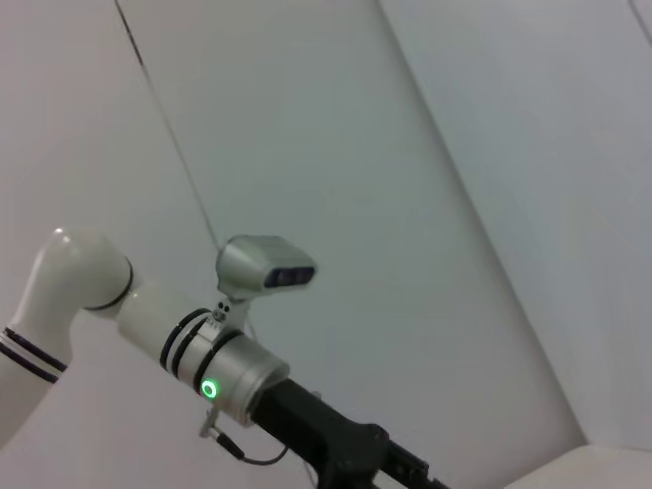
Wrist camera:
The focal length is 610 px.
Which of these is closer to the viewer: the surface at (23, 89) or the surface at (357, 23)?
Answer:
the surface at (23, 89)
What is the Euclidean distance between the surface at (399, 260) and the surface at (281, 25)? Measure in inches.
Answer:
16.9 inches
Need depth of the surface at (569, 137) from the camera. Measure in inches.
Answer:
31.1 inches
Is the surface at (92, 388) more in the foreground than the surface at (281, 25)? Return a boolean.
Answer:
true
